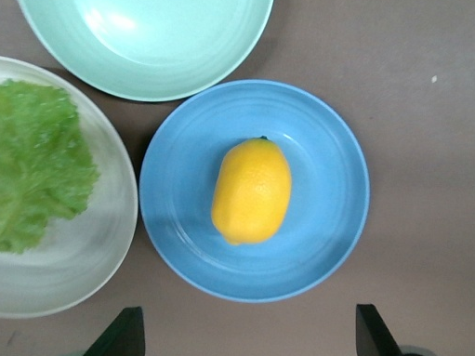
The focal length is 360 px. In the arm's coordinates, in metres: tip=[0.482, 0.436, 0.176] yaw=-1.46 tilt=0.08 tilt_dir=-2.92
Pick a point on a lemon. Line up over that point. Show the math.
Lemon: at (251, 189)
Going straight down, the gripper lands at: (256, 226)
Error right in the picture ≈ -0.003 m
Error up in the picture ≈ 0.029 m
Picture right, in the arm's axes = (cos(yaw), sin(yaw)) = (cos(-1.46), sin(-1.46)) = (0.111, -0.994)
Picture up, in the arm's axes = (-sin(yaw), cos(yaw)) = (0.994, 0.111)
Move = error right · picture right + error up · picture up = -0.003 · (0.111, -0.994) + 0.029 · (0.994, 0.111) = (0.028, 0.006) m
Target = tip + move = (0.482, 0.436) + (0.028, 0.006) = (0.510, 0.442) m
Length of the move = √(0.028² + 0.006²) = 0.029 m
Lined up before the move (within 0.02 m)? 0.029 ≥ 0.02, so no
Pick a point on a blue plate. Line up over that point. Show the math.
Blue plate: at (336, 225)
Going straight down, the gripper lands at: (256, 226)
Error right in the picture ≈ 0.073 m
Error up in the picture ≈ -0.017 m
Picture right, in the arm's axes = (cos(yaw), sin(yaw)) = (cos(-1.46), sin(-1.46)) = (0.111, -0.994)
Picture up, in the arm's axes = (-sin(yaw), cos(yaw)) = (0.994, 0.111)
Move = error right · picture right + error up · picture up = 0.073 · (0.111, -0.994) + (-0.017) · (0.994, 0.111) = (-0.009, -0.074) m
Target = tip + move = (0.482, 0.436) + (-0.009, -0.074) = (0.473, 0.362) m
Length of the move = √((-0.009)² + (-0.074)²) = 0.075 m
Lined up before the move (within 0.02 m)? 0.075 ≥ 0.02, so no
